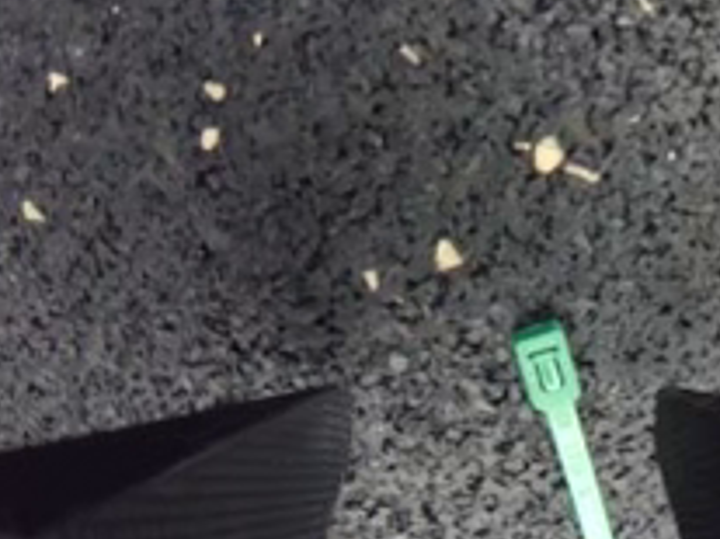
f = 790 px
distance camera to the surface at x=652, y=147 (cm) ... 11.4
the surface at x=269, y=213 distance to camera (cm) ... 12.5
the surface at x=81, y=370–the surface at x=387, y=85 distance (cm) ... 7.4
